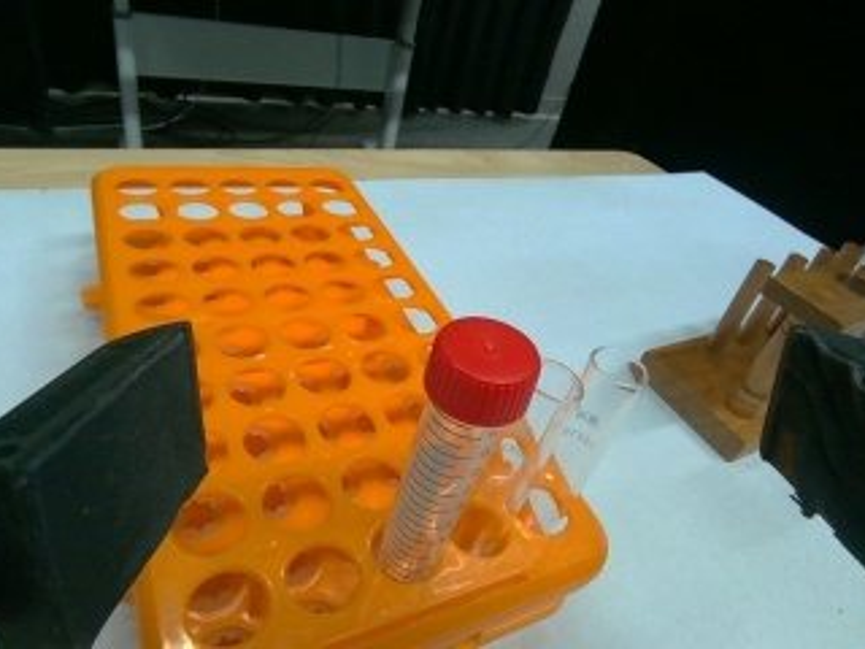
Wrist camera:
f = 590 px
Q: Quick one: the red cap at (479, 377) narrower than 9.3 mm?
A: No.
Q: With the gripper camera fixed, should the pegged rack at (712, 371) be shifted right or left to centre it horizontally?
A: Left.
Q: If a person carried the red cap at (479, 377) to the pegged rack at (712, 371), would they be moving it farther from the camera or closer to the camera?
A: Farther.
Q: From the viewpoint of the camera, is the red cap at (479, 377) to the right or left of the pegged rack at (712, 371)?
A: Left.
